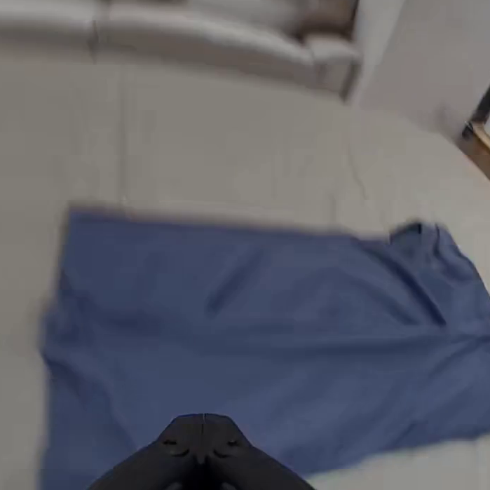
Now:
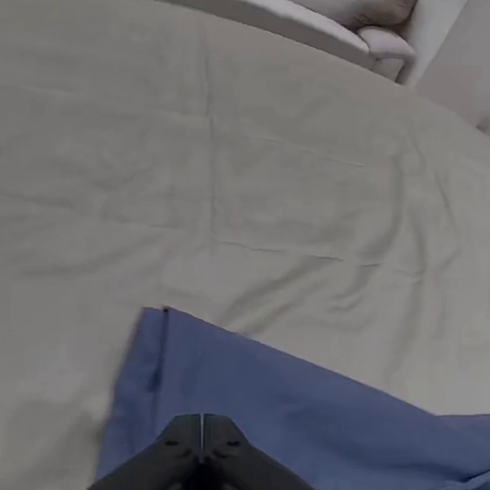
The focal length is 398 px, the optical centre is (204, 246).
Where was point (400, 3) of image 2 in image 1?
[342, 7]
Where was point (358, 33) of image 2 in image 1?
[302, 41]
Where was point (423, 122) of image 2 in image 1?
[367, 143]
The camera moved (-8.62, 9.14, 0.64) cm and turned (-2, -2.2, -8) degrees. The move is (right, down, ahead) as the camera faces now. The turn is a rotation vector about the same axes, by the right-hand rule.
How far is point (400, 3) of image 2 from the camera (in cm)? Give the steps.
Match in image 1: (342, 7)
Lens distortion: too large to triangulate
Depth ~ 173.3 cm
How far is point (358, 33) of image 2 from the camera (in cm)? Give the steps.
Match in image 1: (302, 41)
Lens distortion: too large to triangulate
Depth ~ 194.3 cm
